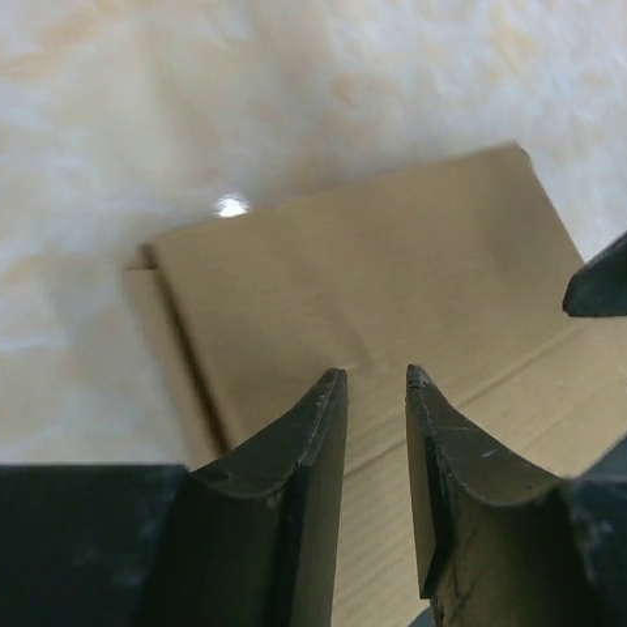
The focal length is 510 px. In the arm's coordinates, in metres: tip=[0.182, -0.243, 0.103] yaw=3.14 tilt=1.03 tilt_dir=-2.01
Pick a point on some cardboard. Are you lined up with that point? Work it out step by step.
Cardboard: pixel (438, 267)
Going straight down, the gripper lands at: (259, 361)
Gap right in the picture ≈ 0.045 m
Gap up in the picture ≈ 0.038 m
Picture right, in the arm's axes = (cos(yaw), sin(yaw)) = (cos(3.14), sin(3.14)) = (-1.000, 0.002)
Picture up, in the arm's axes = (-sin(yaw), cos(yaw)) = (-0.002, -1.000)
Move = gap right * picture right + gap up * picture up = 0.045 * (-1.000, 0.002) + 0.038 * (-0.002, -1.000) = (-0.045, -0.038) m
New position = tip + move = (0.182, -0.243) + (-0.045, -0.038) = (0.137, -0.281) m
Length of the move = sqrt((-0.045)^2 + (-0.038)^2) = 0.059 m
Lined up (within 0.02 m)? 0.059 >= 0.02, so no
